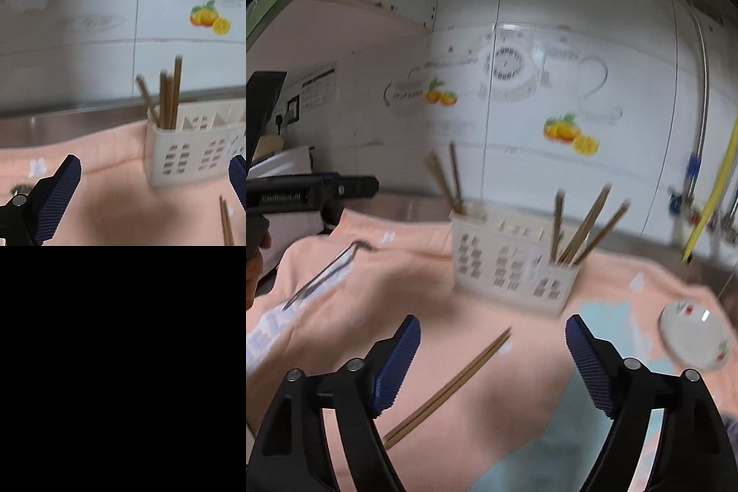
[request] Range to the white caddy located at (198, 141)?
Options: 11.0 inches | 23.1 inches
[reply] 11.0 inches
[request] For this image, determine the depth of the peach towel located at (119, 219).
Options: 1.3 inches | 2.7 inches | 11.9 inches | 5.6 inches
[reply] 11.9 inches
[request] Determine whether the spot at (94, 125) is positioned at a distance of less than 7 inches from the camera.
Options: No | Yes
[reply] No
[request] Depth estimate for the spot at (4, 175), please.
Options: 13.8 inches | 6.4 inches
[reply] 13.8 inches
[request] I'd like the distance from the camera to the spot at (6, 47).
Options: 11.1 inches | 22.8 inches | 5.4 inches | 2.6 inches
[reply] 11.1 inches
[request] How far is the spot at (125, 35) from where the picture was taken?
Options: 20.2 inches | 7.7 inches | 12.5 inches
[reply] 12.5 inches
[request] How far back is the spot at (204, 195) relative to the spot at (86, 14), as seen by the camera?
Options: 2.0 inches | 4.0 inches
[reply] 2.0 inches
